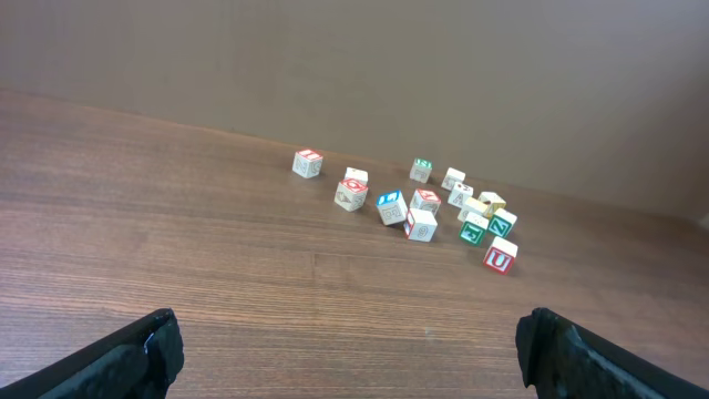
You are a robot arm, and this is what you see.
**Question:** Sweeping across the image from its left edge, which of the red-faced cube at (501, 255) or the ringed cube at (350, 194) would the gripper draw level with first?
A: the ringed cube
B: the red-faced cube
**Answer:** A: the ringed cube

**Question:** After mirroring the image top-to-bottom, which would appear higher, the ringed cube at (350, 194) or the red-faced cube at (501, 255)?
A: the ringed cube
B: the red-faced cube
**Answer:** B: the red-faced cube

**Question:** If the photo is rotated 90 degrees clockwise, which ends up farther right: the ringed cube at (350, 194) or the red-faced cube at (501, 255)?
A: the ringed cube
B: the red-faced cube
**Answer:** A: the ringed cube

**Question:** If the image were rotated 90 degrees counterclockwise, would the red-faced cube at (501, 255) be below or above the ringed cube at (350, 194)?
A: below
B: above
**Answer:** B: above

